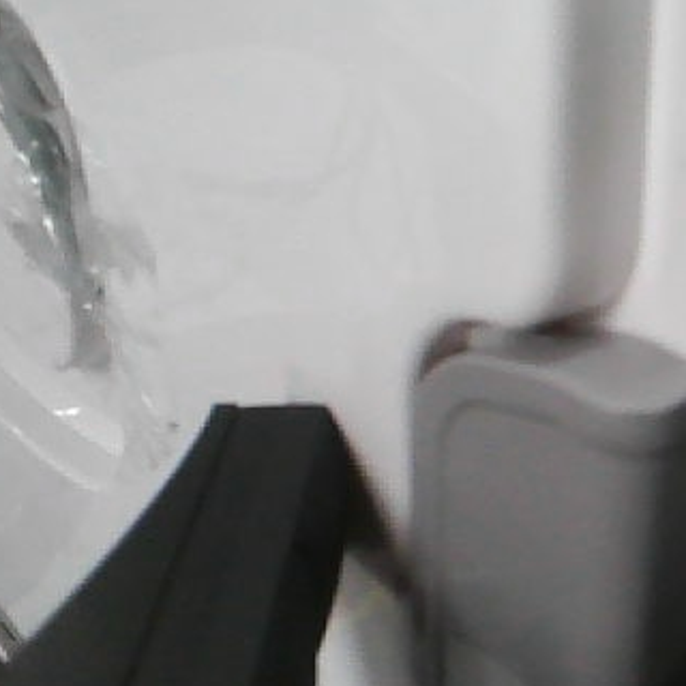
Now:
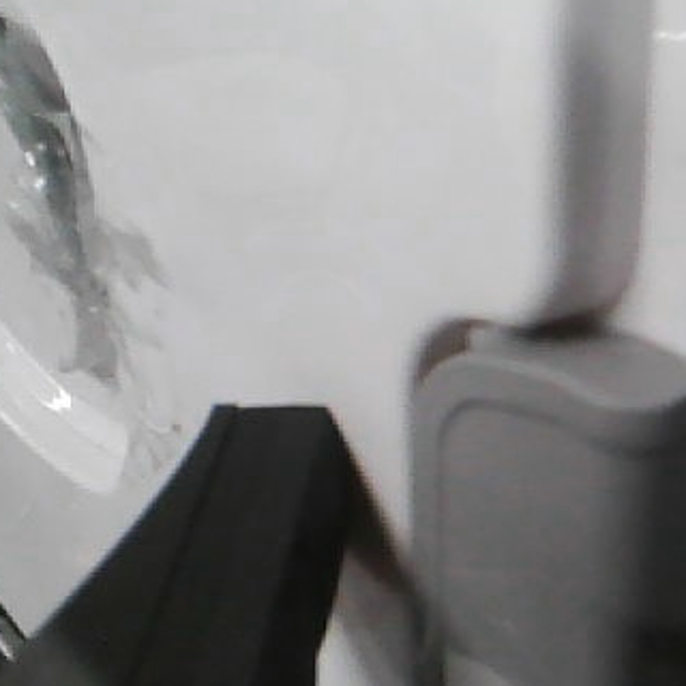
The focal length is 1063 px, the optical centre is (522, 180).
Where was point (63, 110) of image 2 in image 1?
[57, 107]
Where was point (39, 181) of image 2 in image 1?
[34, 179]
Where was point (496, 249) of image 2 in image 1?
[501, 254]
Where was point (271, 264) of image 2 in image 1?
[272, 267]
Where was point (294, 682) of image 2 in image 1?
on the gripper
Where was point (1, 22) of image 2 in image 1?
out of view
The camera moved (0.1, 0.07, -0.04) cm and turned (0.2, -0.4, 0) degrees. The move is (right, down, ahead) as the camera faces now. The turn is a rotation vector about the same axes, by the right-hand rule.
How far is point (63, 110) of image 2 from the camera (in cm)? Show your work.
In image 1: (57, 107)
Lens distortion: small
Without the rotation = (57, 107) rotated by (-0.2, 0.4, 0) degrees = (66, 111)
Parallax in x = 66 - 63 = 3 px, too small to triangulate
Depth by eye ≈ 13.4 cm
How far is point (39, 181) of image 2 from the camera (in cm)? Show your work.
In image 1: (34, 179)
Lens distortion: small
Without the rotation = (34, 179) rotated by (-0.2, 0.4, 0) degrees = (43, 183)
Parallax in x = 43 - 39 = 4 px, too small to triangulate
Depth by eye ≈ 14.2 cm
